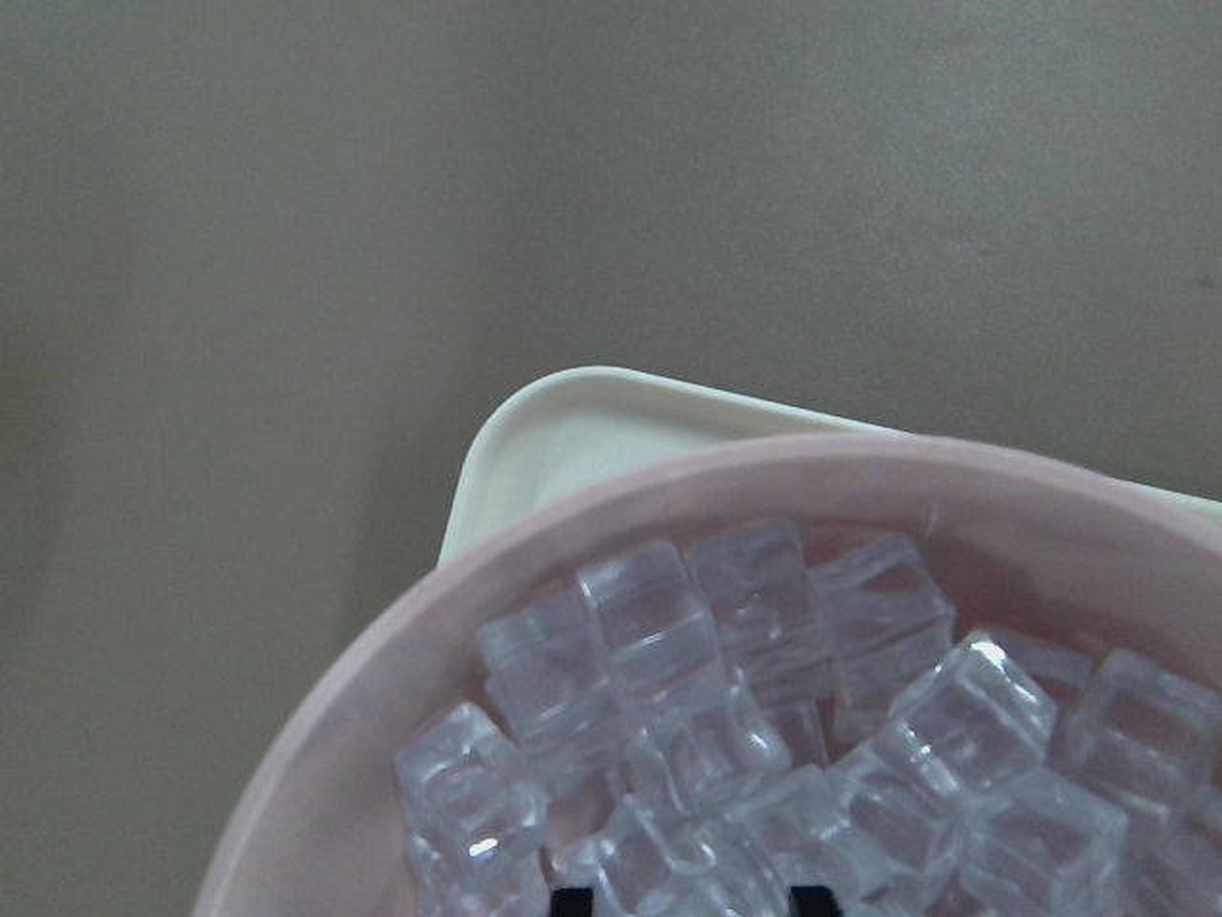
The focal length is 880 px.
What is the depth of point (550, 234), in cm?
24.0
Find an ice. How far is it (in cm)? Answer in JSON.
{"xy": [1041, 839], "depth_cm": 15.7}
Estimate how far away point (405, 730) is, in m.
0.165
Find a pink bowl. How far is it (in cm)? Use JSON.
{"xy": [1045, 545], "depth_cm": 14.8}
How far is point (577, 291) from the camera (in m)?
0.238
